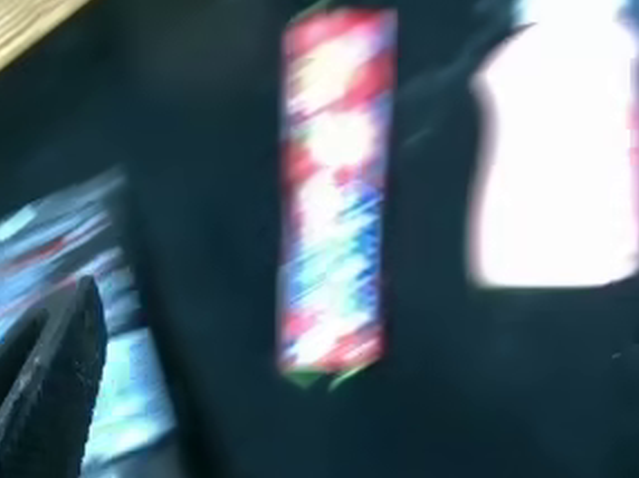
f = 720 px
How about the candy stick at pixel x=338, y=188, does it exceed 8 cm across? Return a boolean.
False
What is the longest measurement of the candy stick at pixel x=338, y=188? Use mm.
Around 134 mm long.
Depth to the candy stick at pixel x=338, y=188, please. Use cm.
26.0 cm, roughly.
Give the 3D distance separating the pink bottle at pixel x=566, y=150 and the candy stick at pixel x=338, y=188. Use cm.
Around 8.2 cm.
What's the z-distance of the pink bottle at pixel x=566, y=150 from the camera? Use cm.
25.4 cm from the camera.
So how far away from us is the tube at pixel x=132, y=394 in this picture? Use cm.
It's 24.8 cm away.
